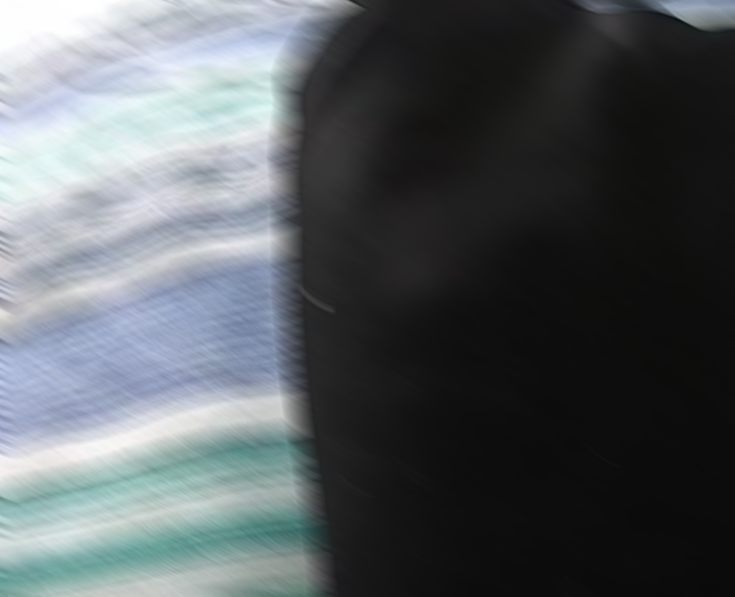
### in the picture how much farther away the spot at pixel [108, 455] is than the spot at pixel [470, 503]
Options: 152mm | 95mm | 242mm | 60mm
60mm

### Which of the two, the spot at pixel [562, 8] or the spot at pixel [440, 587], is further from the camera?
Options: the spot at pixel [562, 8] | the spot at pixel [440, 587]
the spot at pixel [562, 8]

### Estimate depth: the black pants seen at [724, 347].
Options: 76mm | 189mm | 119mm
119mm

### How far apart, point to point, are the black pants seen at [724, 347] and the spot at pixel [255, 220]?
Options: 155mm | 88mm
155mm

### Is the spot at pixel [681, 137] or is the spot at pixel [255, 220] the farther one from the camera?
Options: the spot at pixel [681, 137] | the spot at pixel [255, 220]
the spot at pixel [255, 220]

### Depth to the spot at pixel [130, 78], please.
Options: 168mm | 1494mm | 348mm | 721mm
348mm

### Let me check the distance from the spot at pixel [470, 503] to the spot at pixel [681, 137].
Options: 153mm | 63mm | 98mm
98mm

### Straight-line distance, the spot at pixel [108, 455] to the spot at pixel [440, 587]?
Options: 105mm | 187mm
105mm

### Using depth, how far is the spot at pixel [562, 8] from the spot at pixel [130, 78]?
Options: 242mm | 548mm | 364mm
242mm

